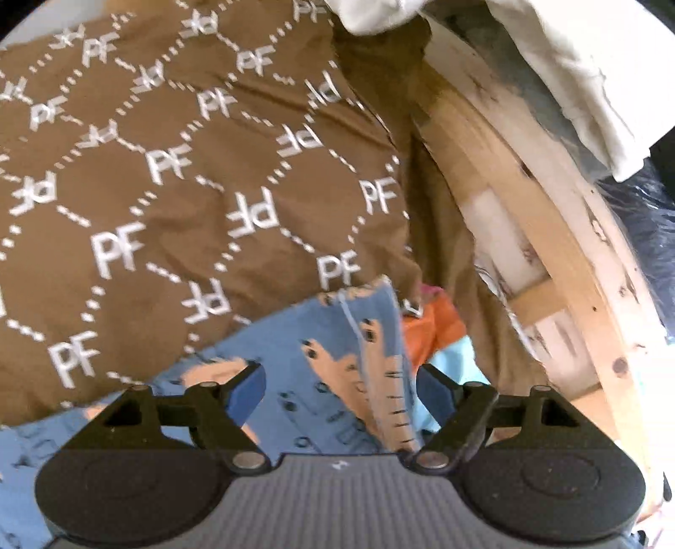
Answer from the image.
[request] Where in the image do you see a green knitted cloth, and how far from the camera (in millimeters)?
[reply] I can't spot any green knitted cloth.
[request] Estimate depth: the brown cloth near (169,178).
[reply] Approx. 171 millimetres
